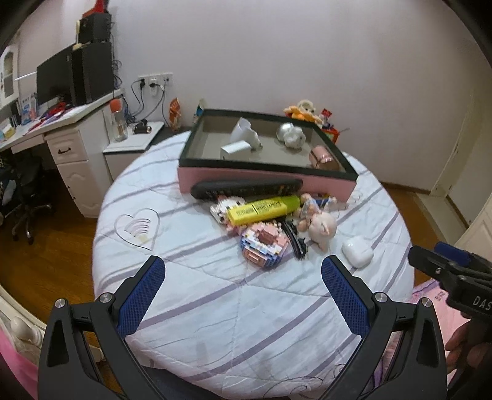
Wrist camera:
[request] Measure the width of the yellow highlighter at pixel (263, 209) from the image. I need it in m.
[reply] 0.027 meters
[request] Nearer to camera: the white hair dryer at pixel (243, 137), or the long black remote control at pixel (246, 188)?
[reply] The long black remote control
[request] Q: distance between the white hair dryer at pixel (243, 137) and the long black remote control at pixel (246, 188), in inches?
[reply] 5.7 inches
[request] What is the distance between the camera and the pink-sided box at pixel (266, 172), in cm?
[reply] 25.8 centimeters
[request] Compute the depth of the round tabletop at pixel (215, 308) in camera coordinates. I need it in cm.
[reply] 16.3 centimeters
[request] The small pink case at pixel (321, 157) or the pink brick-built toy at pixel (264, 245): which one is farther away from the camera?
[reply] The small pink case
